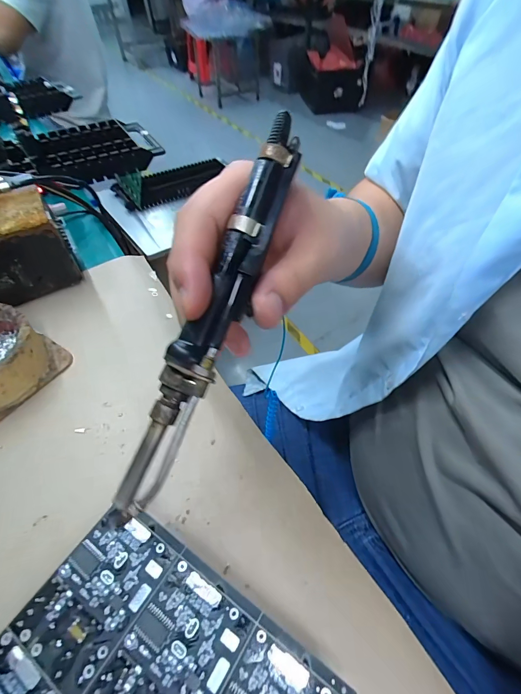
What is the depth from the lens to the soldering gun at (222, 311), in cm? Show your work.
Edges: (296, 137), (114, 524)
Physical span parallel to the image plane ≈ 19.5 cm
Span in the image = √((296 − 114)² + (524 − 137)²) = 428 px
Focal length ≈ 330 px
Depth = focal length × physical span / span in the image = 330 × 19.5 / 428 = 15.0 cm
